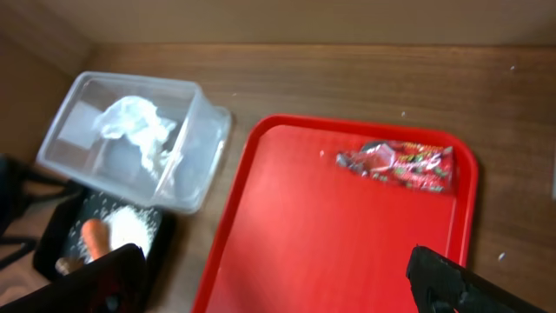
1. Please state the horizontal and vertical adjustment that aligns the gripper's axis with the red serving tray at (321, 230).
The gripper should go 2.3 in right and 6.6 in down.
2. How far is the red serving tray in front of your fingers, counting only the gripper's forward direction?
Around 8.6 in to go.
